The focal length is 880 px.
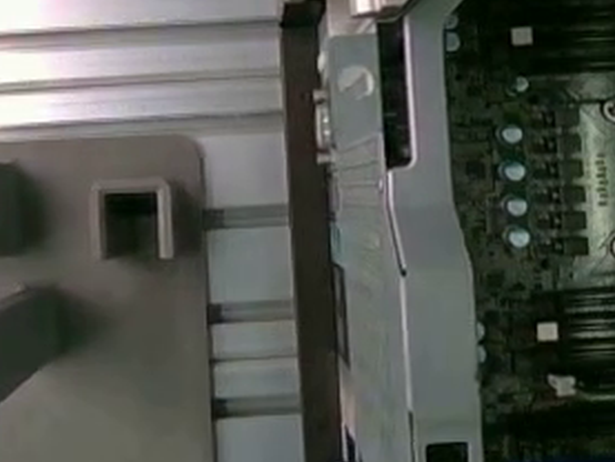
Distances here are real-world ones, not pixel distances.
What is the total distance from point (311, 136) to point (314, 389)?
0.334 feet

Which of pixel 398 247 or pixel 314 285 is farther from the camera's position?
pixel 314 285

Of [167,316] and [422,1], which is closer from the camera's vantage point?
[422,1]

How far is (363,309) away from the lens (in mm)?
278

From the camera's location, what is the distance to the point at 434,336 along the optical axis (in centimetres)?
20.7

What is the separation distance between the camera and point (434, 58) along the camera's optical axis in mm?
221

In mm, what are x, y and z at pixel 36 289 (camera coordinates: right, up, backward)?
(-111, -24, -357)

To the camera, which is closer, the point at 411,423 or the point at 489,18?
the point at 411,423

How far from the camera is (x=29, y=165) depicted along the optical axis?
361 millimetres

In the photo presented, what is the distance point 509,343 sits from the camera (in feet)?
1.19

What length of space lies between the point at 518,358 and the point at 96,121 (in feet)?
0.65

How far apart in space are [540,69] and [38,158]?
0.21 meters

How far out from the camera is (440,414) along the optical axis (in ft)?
0.68

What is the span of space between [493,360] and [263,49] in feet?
0.52

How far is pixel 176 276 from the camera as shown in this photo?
0.37m

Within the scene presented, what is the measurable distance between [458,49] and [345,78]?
150mm

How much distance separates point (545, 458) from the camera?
0.37 m

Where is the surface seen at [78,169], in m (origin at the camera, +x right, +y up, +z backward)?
(-0.096, 0.026, -0.362)

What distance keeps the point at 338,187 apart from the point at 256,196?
0.06 m

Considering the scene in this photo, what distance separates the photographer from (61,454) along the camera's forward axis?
0.36 m

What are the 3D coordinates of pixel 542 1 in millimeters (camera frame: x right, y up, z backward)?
(95, 93, -356)
